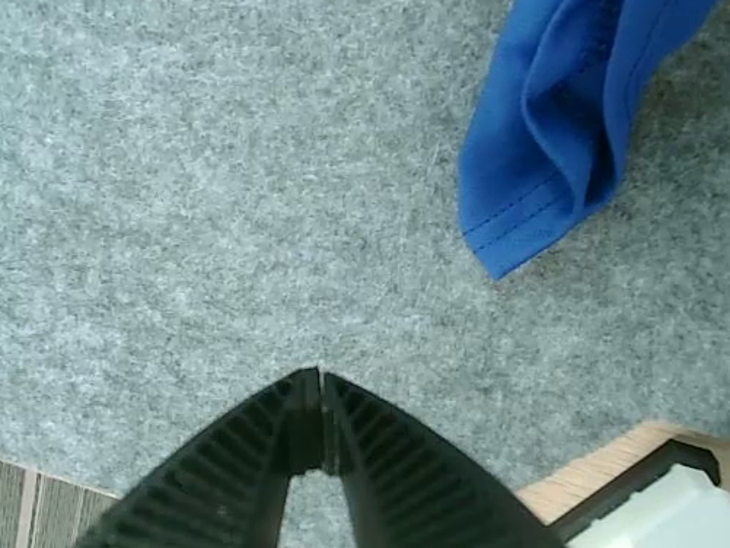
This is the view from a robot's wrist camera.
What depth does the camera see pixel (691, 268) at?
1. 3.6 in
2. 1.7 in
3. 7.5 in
3
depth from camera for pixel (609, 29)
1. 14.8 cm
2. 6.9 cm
1
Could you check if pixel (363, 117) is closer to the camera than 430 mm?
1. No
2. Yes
2
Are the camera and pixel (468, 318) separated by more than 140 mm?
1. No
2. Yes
2
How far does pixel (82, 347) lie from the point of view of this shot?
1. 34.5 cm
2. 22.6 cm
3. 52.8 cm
2
